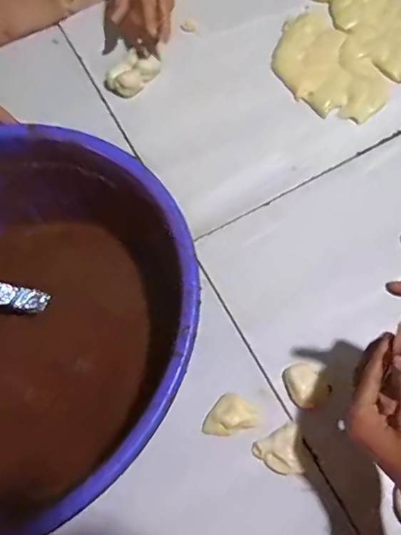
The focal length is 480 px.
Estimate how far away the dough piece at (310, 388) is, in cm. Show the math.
Edges: (284, 385), (331, 385)
Real span ≈ 5.2 cm
Span in the image = 331 - 284 = 47 px
Distance = focal length × real span / span in the image = 480 × 5.2 / 47 = 53.1 cm
